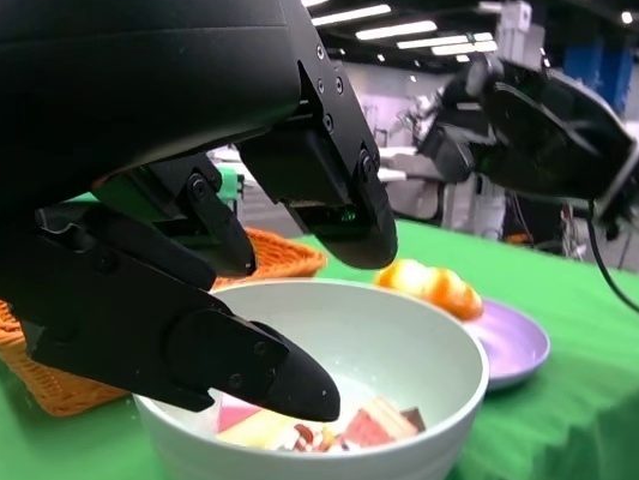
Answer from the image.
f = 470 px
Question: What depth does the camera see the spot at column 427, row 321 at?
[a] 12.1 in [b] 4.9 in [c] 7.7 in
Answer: [a] 12.1 in

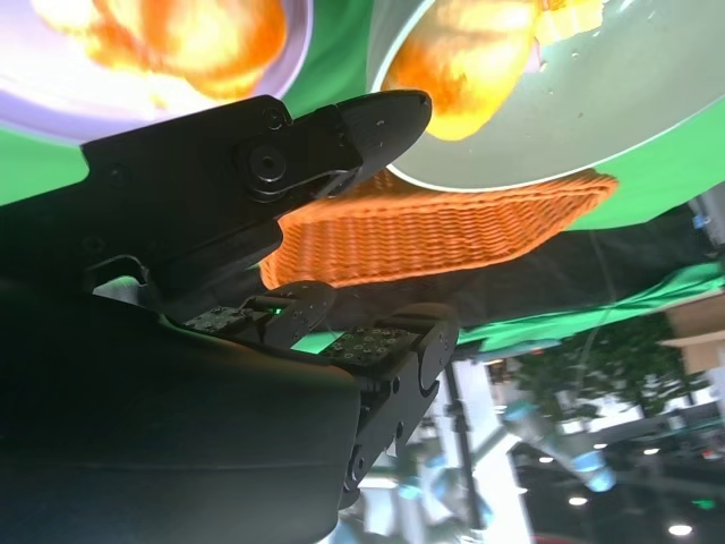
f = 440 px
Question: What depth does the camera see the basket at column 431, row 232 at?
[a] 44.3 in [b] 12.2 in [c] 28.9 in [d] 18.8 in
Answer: [d] 18.8 in

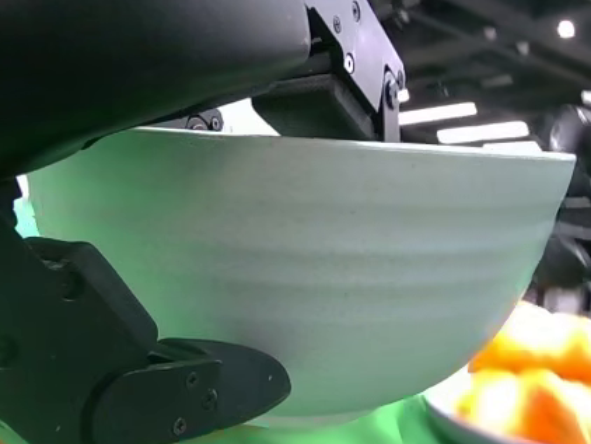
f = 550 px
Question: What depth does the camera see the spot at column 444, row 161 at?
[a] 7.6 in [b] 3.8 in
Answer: [b] 3.8 in

